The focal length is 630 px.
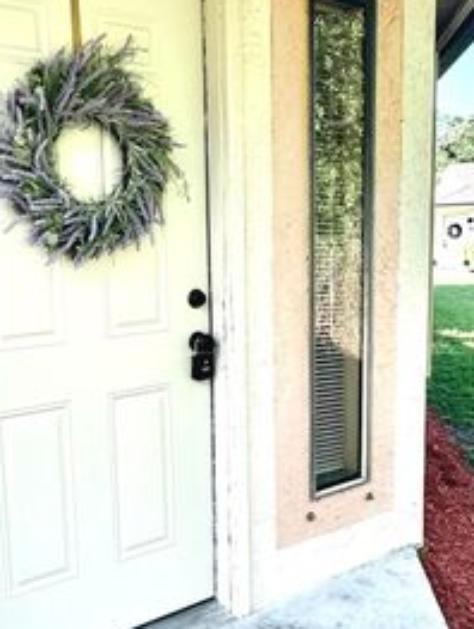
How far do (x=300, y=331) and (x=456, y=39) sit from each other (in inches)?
129

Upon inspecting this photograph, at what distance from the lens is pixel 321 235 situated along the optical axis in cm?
248

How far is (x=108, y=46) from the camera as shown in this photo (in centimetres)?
191

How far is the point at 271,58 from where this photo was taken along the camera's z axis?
2.22 meters

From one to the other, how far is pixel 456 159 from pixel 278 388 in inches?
1604

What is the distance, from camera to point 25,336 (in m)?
1.79

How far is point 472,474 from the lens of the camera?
4098 millimetres

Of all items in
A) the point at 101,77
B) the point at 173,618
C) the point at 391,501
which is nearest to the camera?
the point at 101,77

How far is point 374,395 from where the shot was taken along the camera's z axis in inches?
107

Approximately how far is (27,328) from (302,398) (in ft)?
3.62

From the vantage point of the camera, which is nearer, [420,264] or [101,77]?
[101,77]

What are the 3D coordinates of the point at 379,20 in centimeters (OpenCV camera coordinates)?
(51, -112, 258)

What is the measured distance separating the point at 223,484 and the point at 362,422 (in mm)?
727

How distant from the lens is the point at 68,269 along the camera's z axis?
186 centimetres

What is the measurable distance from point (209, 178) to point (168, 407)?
0.79 m

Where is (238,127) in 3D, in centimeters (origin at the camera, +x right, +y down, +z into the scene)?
(-2, -61, 212)

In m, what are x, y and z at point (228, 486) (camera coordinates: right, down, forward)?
(-0.05, 0.61, 2.23)

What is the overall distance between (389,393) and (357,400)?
172 millimetres

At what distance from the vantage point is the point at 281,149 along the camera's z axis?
7.49 ft

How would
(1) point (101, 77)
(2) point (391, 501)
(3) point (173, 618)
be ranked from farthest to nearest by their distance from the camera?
(2) point (391, 501) > (3) point (173, 618) > (1) point (101, 77)

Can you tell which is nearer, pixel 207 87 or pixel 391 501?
pixel 207 87

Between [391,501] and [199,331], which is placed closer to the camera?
[199,331]

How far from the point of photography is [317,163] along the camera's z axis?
2419 mm
